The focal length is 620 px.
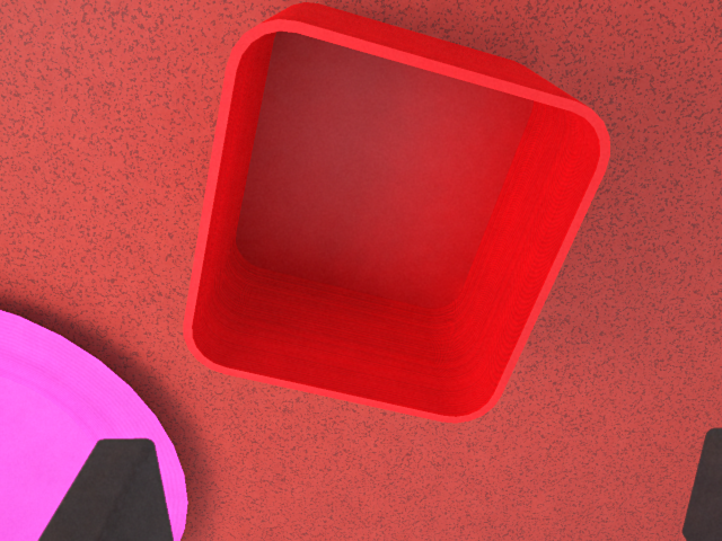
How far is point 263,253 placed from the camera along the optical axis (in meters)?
0.301

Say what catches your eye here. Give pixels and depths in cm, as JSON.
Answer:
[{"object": "bin", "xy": [384, 213], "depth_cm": 29.1}]

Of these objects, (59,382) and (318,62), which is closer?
(318,62)

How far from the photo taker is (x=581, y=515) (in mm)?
383

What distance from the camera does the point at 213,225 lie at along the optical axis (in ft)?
0.702

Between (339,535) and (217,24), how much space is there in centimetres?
30.7

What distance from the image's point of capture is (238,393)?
0.343m

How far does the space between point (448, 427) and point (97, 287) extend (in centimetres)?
20.5

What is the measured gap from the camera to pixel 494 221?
28.4cm

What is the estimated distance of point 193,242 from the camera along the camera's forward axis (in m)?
0.302

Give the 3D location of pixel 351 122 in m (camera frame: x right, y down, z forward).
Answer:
(-0.004, -0.065, 0.272)

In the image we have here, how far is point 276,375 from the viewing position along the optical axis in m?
0.233

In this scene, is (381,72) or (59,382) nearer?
(381,72)

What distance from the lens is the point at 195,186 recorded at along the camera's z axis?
28.9cm

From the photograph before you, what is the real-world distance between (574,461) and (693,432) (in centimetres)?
6.8

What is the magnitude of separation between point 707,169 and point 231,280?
0.735ft

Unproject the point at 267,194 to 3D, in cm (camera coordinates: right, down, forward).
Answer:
(-4.3, -3.5, 28.8)

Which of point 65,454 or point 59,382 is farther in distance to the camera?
point 65,454
